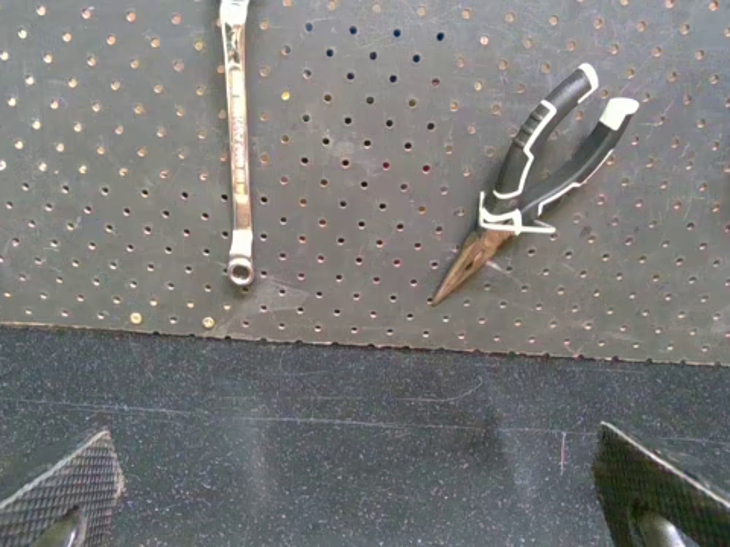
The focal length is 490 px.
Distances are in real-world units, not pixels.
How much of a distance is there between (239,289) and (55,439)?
0.459 feet

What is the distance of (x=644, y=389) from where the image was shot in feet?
1.136

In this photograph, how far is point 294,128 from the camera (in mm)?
304

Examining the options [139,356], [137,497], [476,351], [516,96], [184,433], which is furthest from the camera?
[476,351]

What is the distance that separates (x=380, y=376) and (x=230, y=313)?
11.4cm

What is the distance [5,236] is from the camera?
1.052 ft

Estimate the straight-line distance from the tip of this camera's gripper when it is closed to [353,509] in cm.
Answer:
17.2

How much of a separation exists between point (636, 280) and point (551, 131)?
0.450 ft

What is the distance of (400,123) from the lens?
30.6 cm

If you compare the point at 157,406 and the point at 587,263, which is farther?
the point at 587,263

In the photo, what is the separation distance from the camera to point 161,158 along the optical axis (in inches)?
12.08

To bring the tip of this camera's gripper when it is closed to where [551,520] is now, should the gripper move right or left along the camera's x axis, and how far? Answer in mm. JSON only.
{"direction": "right", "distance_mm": 98}

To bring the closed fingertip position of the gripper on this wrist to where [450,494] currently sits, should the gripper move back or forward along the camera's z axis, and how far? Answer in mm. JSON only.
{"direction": "forward", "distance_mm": 164}

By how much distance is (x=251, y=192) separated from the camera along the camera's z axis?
12.49 inches

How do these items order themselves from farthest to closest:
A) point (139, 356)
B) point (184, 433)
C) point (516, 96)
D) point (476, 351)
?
point (476, 351) → point (139, 356) → point (516, 96) → point (184, 433)

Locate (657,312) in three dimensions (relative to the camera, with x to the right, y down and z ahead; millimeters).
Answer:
(209, 28, 359)

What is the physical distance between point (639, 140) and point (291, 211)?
225mm

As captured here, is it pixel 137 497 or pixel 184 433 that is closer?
pixel 137 497

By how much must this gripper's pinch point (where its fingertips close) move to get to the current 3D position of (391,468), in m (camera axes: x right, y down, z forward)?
(0.018, 0.072, 0.175)

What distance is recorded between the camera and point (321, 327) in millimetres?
353

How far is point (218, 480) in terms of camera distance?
0.254m

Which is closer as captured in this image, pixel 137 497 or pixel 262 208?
pixel 137 497

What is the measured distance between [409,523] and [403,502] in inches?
0.46

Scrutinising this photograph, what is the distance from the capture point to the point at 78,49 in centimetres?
28.3

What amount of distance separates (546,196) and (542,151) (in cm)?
2.9

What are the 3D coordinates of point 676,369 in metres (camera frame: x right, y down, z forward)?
(0.227, 0.071, 0.368)

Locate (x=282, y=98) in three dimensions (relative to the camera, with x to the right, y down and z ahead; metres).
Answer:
(-0.051, -0.107, 0.298)
